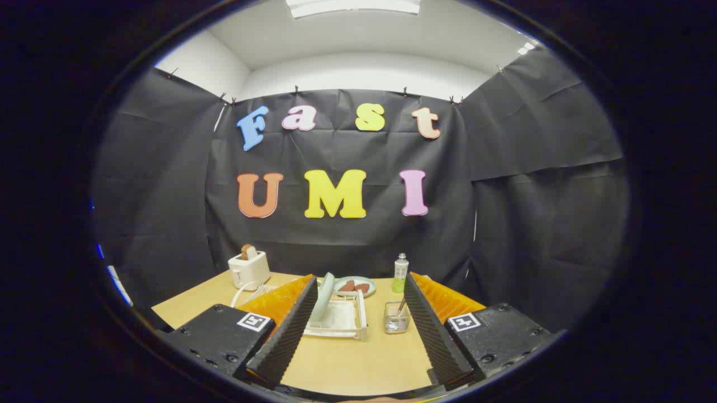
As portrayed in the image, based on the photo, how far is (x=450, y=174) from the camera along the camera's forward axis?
3.417ft

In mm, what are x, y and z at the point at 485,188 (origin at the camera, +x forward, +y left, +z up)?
(900, -769, 95)

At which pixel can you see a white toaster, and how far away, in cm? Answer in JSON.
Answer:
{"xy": [249, 269], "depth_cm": 60.4}

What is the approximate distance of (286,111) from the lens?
3.218 feet

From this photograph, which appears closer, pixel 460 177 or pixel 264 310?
pixel 264 310

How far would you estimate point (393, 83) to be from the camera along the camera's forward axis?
1040mm

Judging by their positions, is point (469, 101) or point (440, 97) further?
point (440, 97)

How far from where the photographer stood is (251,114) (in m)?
0.95

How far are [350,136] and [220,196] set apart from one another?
0.93 m

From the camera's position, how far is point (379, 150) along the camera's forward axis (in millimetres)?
1024

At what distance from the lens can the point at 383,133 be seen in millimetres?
1022

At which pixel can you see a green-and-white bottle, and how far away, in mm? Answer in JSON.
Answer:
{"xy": [401, 273], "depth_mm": 706}

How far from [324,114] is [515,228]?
51.94 inches

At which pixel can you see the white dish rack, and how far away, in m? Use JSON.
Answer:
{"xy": [341, 321], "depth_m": 0.458}

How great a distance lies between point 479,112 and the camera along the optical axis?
0.82 meters

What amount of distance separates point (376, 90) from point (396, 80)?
0.758ft

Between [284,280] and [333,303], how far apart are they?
1.136ft

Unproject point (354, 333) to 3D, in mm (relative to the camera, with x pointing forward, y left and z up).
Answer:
(378, 17, -431)

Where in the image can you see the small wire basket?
(396, 321)

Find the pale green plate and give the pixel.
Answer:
[323, 296]

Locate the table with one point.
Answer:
(346, 363)

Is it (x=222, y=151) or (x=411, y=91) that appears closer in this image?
(x=222, y=151)

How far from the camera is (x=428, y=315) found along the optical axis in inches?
2.96
